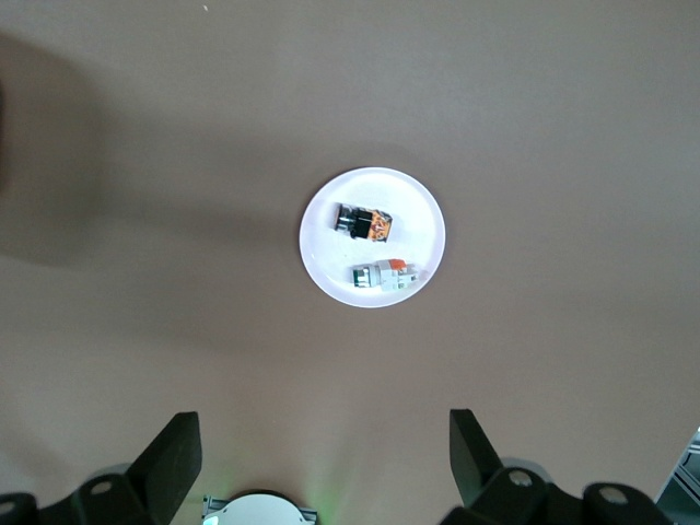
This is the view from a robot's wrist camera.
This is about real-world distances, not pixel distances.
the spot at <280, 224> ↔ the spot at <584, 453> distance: 24.5 inches.
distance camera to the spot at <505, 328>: 24.0 inches.
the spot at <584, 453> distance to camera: 27.5 inches.
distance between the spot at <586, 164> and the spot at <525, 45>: 6.6 inches.
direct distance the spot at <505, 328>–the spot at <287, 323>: 12.3 inches.
